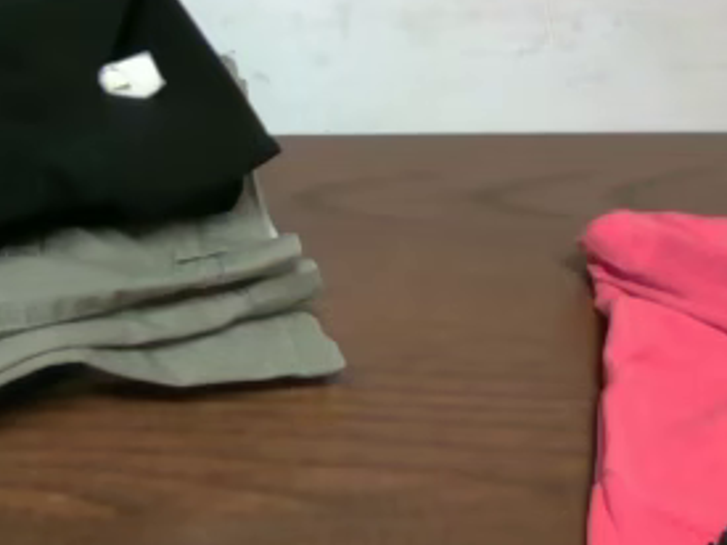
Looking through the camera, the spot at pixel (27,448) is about 33.3 cm away.
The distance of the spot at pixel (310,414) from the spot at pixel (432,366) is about 6.6 cm.
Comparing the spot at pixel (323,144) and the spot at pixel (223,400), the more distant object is the spot at pixel (323,144).
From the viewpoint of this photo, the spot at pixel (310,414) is 36.3 cm away.
